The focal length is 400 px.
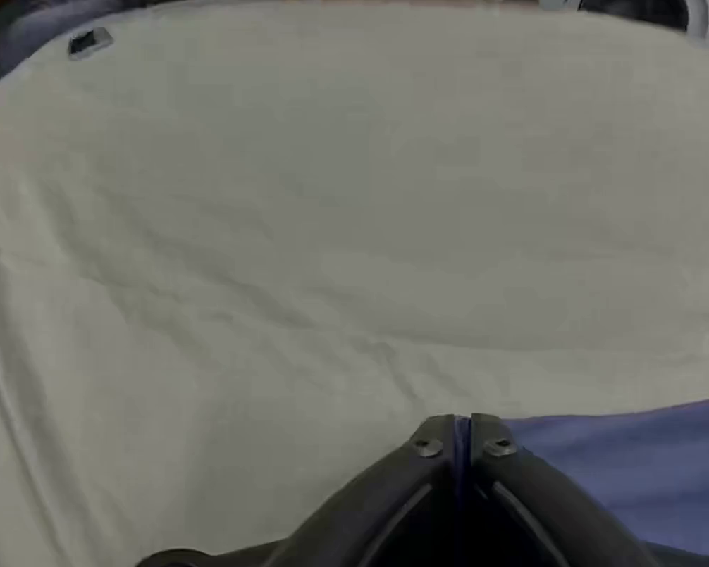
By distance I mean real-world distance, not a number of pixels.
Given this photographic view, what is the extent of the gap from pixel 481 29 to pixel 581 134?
0.262 m

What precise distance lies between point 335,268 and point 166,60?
415 mm

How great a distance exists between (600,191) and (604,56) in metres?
0.309

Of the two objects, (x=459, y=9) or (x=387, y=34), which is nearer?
(x=387, y=34)

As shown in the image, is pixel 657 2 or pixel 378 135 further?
pixel 657 2

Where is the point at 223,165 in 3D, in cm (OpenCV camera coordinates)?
(-10.0, -8.3, 28.2)

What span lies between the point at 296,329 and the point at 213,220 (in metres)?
0.099

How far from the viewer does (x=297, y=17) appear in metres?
0.491

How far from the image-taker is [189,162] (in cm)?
29.0

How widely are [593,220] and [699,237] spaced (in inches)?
3.36

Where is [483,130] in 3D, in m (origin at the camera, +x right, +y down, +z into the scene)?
(0.099, -0.121, 0.288)

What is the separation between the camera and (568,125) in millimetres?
289

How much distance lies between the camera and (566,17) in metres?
0.491

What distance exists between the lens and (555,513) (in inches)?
2.50

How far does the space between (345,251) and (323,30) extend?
37.6 cm

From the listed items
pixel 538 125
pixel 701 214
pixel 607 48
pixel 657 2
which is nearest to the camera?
pixel 701 214

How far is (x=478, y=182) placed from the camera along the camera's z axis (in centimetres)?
25.1

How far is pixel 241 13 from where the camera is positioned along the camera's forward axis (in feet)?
1.752

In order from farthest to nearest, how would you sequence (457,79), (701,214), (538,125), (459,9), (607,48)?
(459,9) > (607,48) > (457,79) > (538,125) > (701,214)

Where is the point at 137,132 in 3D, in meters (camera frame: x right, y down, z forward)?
(-0.209, -0.130, 0.327)

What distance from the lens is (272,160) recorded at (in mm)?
282

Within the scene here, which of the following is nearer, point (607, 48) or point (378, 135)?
point (378, 135)

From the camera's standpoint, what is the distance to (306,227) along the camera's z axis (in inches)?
9.38
